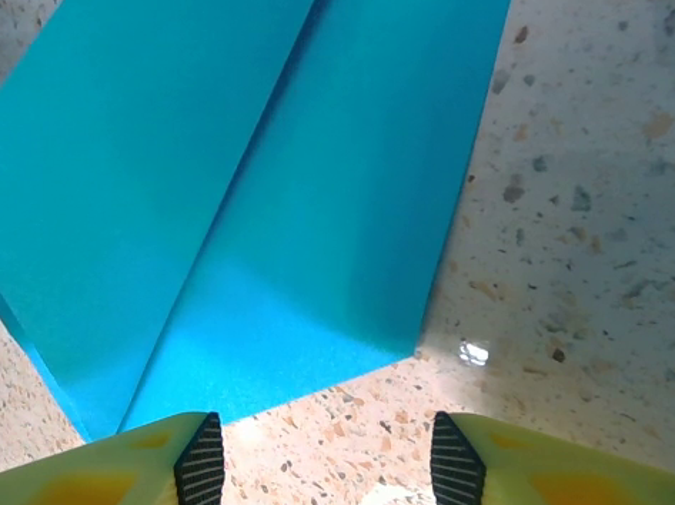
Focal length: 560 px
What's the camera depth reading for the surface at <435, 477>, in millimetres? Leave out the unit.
93
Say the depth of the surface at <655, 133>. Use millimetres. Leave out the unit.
74
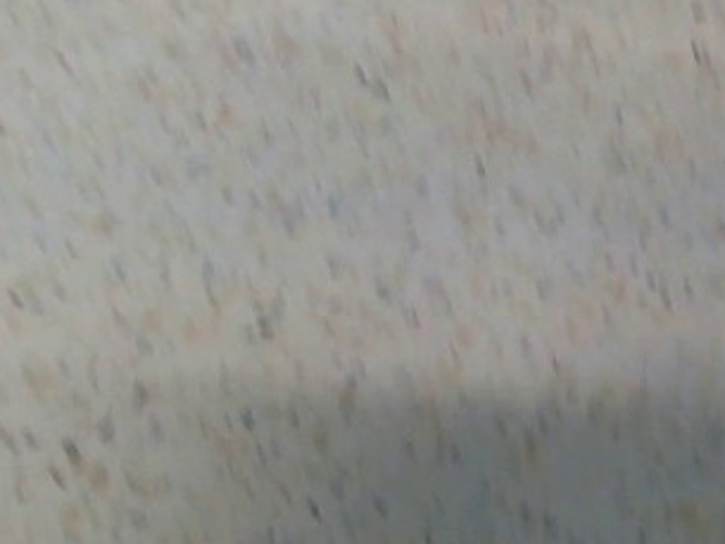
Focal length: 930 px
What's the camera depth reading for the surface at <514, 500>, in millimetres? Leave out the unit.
177
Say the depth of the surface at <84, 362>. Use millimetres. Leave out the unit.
194
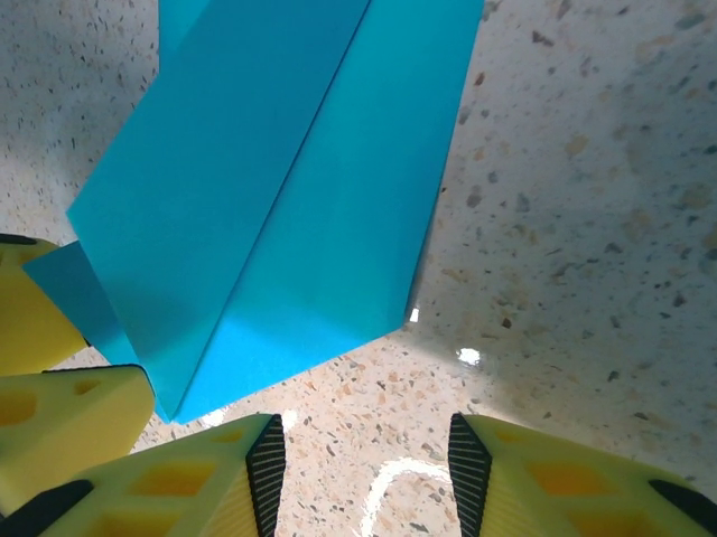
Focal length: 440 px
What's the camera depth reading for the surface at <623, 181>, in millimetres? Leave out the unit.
75
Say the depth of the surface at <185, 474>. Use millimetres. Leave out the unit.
70
